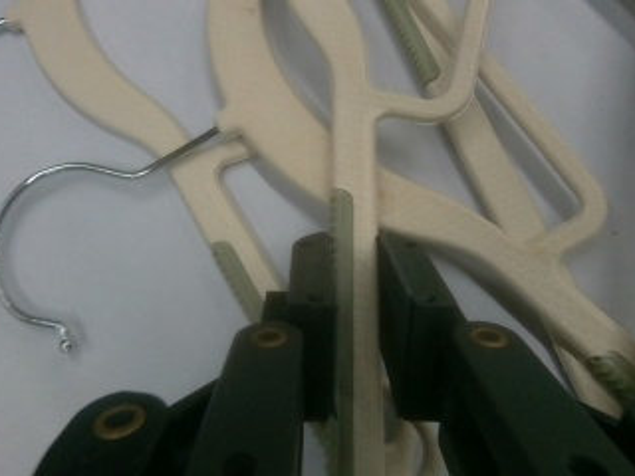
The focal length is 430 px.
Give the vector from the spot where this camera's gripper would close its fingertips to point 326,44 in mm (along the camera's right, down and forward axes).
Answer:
(-5, -59, 0)

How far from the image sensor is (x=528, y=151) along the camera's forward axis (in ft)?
0.336

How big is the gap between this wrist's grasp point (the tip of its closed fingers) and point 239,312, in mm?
32

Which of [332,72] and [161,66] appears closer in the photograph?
[332,72]

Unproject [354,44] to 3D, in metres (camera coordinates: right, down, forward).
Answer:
(0.010, -0.051, 0.113)

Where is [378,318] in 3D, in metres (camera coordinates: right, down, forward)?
(0.013, 0.017, 0.092)

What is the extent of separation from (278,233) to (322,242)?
2.0 cm

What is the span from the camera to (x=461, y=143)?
3.95 inches

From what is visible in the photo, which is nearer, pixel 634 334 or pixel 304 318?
pixel 304 318

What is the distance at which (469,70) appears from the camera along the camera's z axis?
10.4 centimetres

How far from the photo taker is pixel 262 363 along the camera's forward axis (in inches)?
2.54

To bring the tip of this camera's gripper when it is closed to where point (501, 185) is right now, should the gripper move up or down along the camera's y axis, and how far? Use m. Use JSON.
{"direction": "up", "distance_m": 0.020}

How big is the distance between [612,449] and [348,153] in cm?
7.1

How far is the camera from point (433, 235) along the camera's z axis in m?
0.095

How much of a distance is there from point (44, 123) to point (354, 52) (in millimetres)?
101

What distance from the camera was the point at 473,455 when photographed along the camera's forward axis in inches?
2.52

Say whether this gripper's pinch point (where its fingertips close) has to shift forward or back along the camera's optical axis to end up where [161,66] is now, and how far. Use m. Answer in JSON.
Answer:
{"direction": "forward", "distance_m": 0.026}

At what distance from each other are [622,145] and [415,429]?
0.099 m

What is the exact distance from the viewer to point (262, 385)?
6.0cm

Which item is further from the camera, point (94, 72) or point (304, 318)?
point (94, 72)

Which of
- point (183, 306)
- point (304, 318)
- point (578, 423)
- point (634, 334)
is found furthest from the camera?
point (183, 306)

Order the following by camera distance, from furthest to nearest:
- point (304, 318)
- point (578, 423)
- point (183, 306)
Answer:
point (183, 306)
point (304, 318)
point (578, 423)

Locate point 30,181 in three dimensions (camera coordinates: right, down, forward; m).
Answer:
(-0.089, -0.018, 0.132)

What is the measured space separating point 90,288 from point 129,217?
0.023 metres

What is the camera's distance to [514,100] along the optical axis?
103 millimetres

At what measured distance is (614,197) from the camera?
0.391ft

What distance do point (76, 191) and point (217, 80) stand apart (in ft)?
0.186
